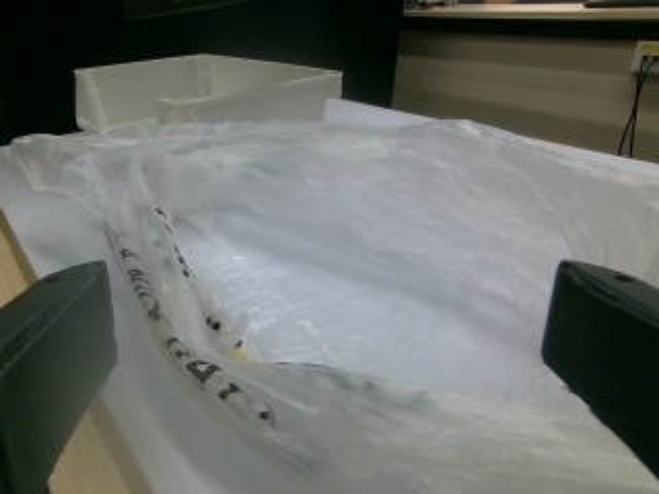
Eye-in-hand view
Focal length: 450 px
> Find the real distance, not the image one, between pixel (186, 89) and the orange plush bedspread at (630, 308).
No orange plush bedspread in view, so I can't say.
> Point to the bag, then give the depth in millimetres.
(388, 256), 299 mm
> How far off is pixel (386, 334) from pixel (287, 346)?
~52 mm
